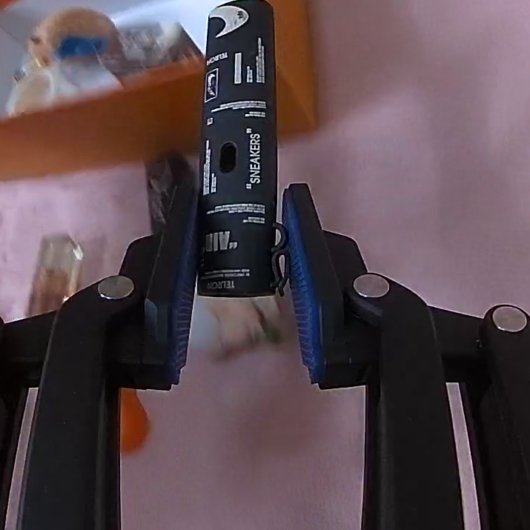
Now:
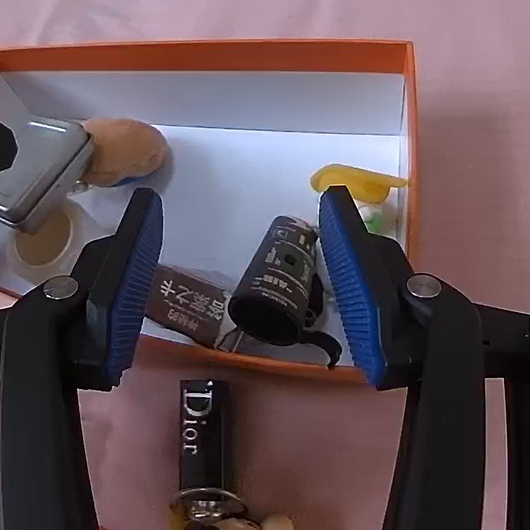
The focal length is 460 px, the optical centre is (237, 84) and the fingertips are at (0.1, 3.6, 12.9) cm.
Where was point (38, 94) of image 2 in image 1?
[20, 23]
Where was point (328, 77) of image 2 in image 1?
out of view
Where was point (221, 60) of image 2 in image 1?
out of view
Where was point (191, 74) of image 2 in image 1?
out of view
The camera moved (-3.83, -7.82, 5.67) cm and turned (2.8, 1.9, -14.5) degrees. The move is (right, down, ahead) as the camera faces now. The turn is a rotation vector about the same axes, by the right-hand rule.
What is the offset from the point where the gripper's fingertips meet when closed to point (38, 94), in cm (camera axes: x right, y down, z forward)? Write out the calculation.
Match in image 1: (20, 23)
Lens distortion: too large to triangulate
Depth ≈ 26.7 cm
Right of the camera ≈ -12.3 cm
Down from the camera ≈ 0.6 cm
From the fingertips = (right, down, depth) - fingertips = (-12.3, 0.6, 26.7) - (0.1, 3.6, 12.9) = (-12.4, -3.0, 13.8) cm
Is that point where the fingertips would close? no
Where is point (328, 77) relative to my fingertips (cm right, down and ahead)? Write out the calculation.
Match in image 1: out of view, so can't triangulate
Depth ≈ 19.7 cm
Right of the camera = (x - centre x) · depth / focal length = (328 - 237) · 19.7 / 460 = 3.9 cm
Down from the camera = (y - centre y) · depth / focal length = (77 - 84) · 19.7 / 460 = -0.3 cm
From the fingertips = (right, down, depth) - fingertips = (3.9, -0.3, 19.7) - (0.1, 3.6, 12.9) = (3.8, -3.9, 6.8) cm
Is that point where the fingertips would close? no
